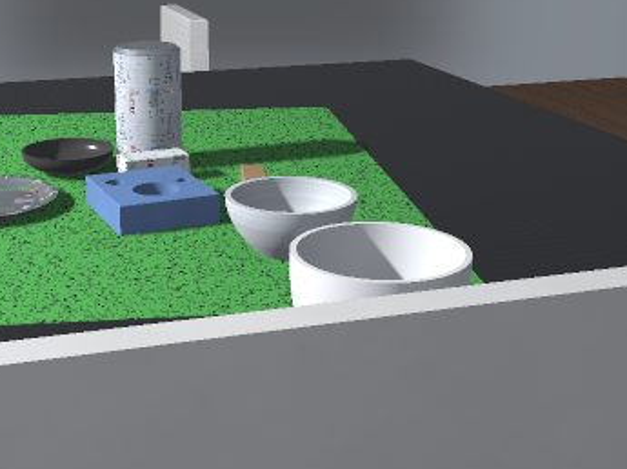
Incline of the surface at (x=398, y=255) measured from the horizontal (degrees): 86
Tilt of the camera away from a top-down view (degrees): 71
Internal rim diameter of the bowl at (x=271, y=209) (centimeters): 9.4
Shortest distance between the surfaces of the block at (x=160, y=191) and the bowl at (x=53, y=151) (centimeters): 6.6
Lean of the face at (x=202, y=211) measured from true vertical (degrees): 0
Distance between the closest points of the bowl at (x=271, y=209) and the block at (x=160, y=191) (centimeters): 3.9
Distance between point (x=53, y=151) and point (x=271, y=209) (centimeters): 31.5
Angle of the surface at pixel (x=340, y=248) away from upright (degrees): 3
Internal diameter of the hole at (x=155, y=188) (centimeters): 4.1
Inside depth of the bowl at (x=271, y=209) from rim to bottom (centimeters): 4.2
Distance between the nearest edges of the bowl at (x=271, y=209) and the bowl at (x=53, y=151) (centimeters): 21.7
